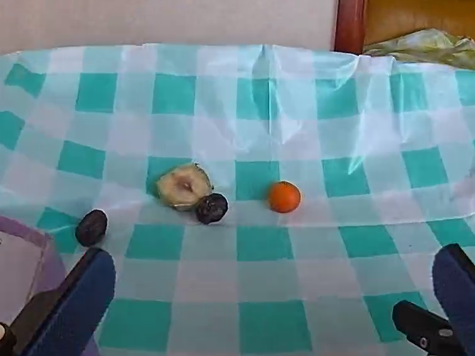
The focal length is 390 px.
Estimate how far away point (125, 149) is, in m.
0.483
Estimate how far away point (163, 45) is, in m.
0.521
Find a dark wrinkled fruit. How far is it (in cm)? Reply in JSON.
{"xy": [93, 228], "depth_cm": 36.2}
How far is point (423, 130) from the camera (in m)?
0.532
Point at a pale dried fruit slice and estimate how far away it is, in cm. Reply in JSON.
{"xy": [183, 185], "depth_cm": 44.9}
